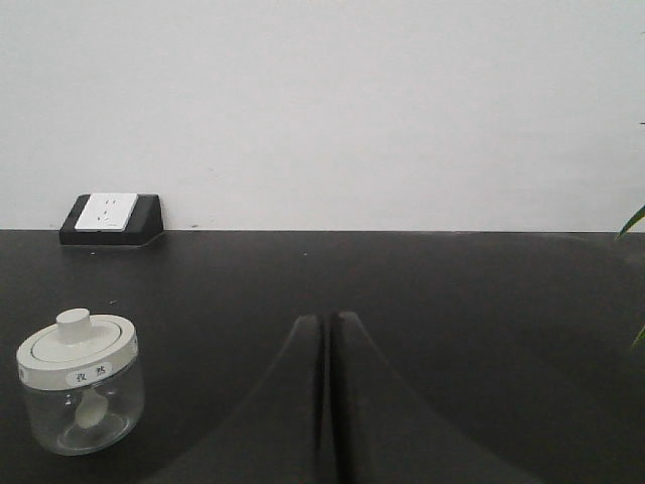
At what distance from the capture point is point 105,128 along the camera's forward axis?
0.882 metres

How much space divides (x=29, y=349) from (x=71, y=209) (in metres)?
0.638

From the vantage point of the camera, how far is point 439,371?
473 millimetres

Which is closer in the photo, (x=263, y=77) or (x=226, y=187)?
(x=263, y=77)

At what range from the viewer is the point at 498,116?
32.44 inches

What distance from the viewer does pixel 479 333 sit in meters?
0.541

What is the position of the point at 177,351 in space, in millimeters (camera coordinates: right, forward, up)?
(-150, 520, -130)

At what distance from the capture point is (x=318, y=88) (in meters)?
0.826

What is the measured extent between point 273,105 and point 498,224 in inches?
17.47

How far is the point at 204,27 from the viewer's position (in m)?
0.808

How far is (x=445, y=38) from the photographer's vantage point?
0.787 meters

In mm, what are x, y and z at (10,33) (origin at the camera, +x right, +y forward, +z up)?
(-519, 836, 322)

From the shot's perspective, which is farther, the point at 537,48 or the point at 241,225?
the point at 241,225

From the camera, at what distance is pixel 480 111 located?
0.822 metres

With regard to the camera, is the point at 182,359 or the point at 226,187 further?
the point at 226,187

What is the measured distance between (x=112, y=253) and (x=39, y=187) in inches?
9.73

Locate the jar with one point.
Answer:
[80,394]

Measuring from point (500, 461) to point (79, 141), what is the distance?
3.169 ft
